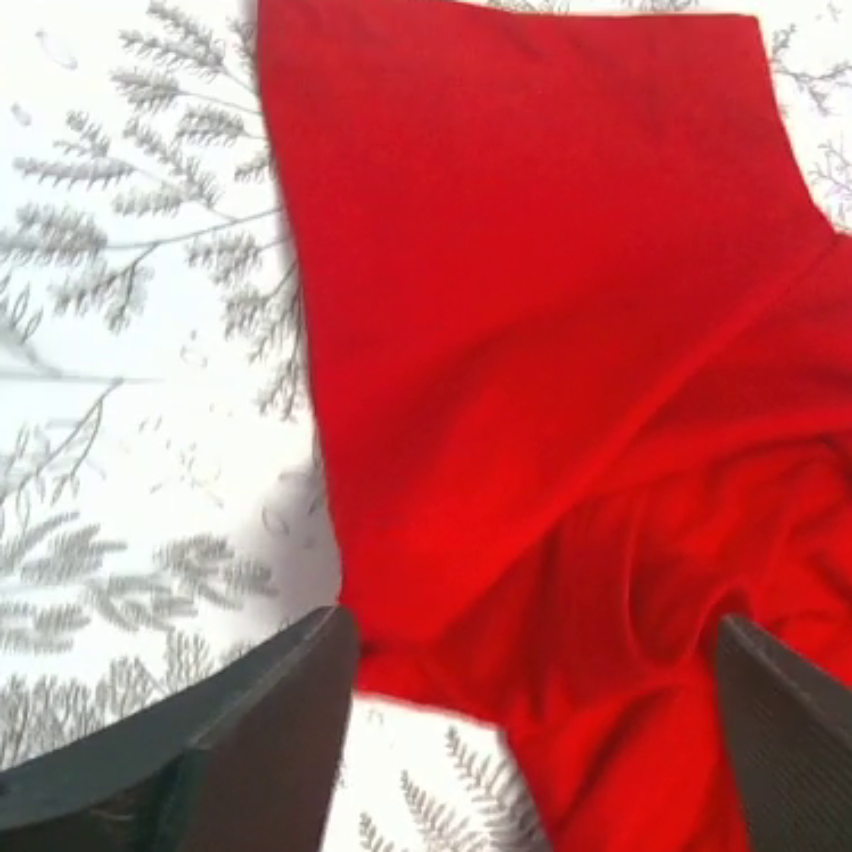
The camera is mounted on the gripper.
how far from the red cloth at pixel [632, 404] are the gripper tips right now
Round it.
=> 5 in.
